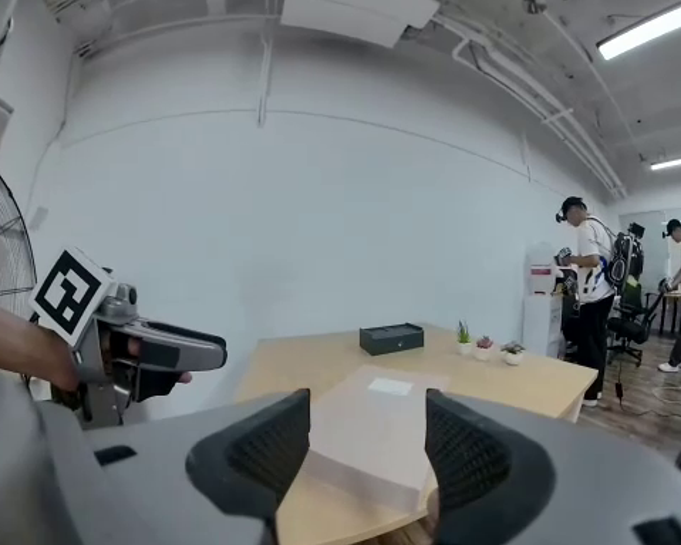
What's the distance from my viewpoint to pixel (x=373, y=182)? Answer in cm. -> 128.6 centimeters
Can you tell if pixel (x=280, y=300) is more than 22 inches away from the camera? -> Yes
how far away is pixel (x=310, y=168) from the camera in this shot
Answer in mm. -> 1201 millimeters
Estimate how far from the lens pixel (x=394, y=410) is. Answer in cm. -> 32.6 centimeters
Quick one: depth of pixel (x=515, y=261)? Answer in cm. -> 158.2 centimeters
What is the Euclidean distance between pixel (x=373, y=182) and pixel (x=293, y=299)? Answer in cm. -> 85.2 centimeters
